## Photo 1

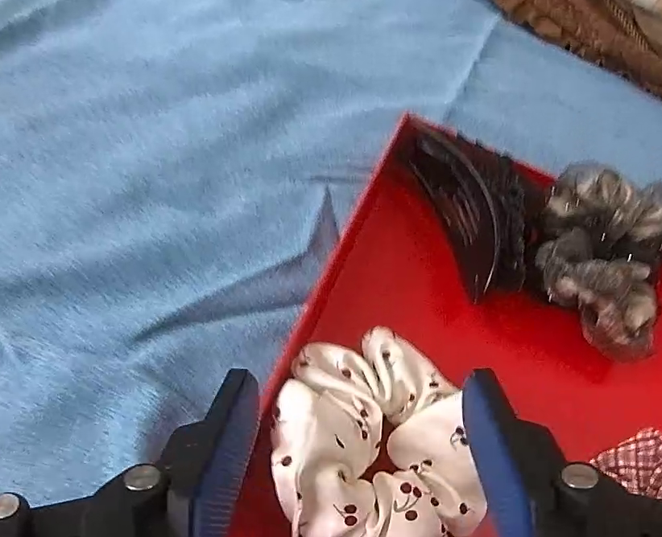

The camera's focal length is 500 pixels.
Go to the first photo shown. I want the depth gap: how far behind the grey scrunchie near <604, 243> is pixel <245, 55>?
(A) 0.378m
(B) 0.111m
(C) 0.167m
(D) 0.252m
(B) 0.111m
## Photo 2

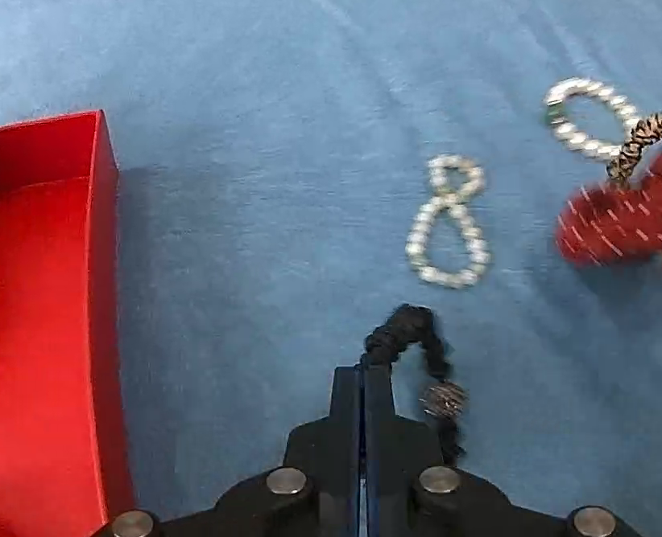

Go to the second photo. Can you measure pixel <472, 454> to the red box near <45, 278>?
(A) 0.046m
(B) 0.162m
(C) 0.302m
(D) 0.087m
(B) 0.162m
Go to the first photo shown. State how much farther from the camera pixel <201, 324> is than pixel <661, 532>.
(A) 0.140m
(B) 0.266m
(A) 0.140m
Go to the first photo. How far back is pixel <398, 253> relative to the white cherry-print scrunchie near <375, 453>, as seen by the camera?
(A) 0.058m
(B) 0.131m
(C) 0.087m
(C) 0.087m
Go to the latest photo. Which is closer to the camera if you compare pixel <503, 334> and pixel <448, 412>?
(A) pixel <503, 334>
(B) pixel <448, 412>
(B) pixel <448, 412>
